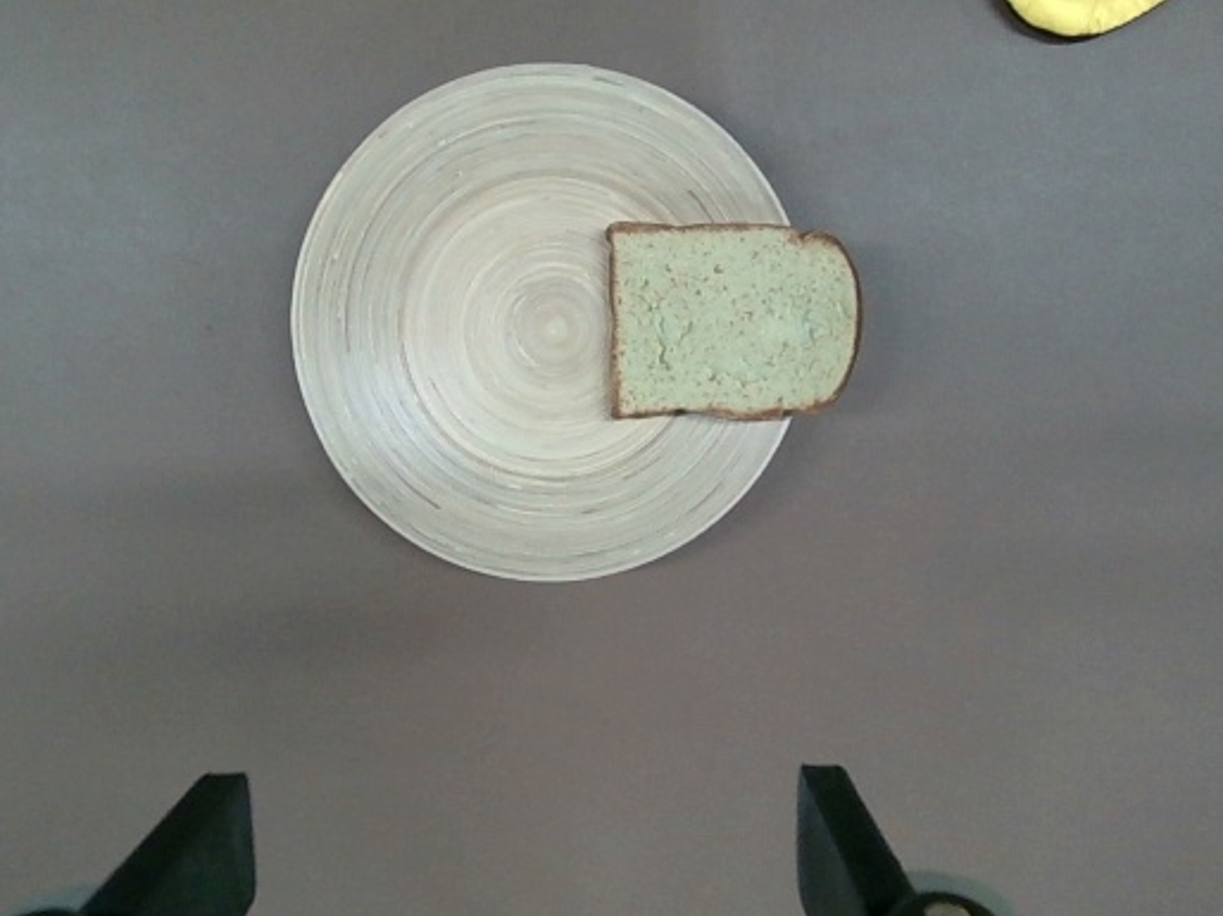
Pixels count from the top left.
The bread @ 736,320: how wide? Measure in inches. 5.5
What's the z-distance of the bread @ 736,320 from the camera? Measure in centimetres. 52.3
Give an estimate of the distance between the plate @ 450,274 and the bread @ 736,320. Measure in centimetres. 17.4
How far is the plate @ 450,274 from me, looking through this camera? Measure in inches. 22.0
